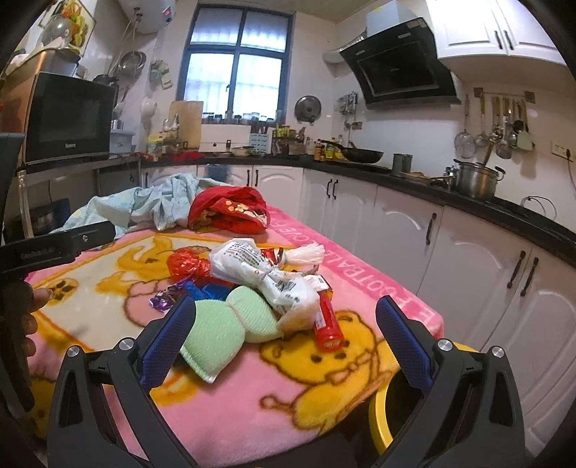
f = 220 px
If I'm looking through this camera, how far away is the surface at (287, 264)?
371 mm
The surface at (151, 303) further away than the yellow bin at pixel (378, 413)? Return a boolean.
True
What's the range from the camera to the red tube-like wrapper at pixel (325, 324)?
254 mm
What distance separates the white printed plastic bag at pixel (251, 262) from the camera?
286 mm
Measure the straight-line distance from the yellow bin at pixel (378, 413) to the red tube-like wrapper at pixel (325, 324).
143 mm
